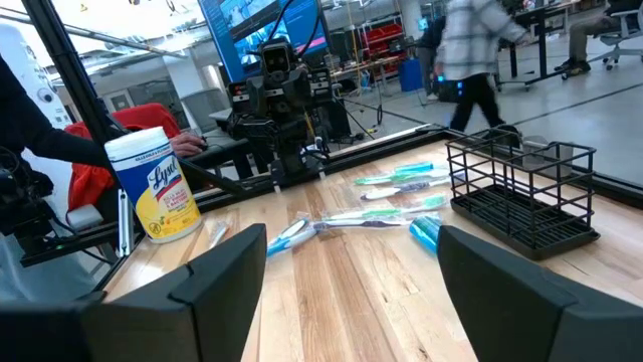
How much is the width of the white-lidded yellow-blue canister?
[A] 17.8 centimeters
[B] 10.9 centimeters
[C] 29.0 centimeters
[B]
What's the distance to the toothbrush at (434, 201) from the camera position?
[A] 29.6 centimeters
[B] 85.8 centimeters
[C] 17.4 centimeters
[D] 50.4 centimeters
[D]
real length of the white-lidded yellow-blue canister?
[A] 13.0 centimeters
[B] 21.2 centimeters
[B]
